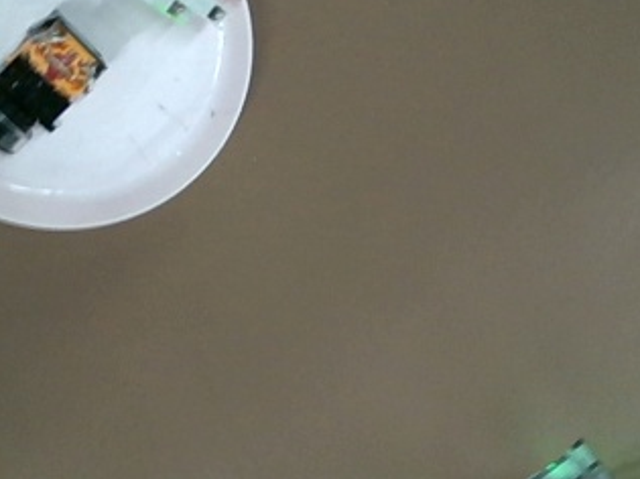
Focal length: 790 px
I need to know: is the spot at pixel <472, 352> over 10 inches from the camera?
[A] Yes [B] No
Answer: A
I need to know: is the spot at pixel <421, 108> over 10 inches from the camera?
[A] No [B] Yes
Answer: B
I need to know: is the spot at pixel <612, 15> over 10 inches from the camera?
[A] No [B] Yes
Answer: B
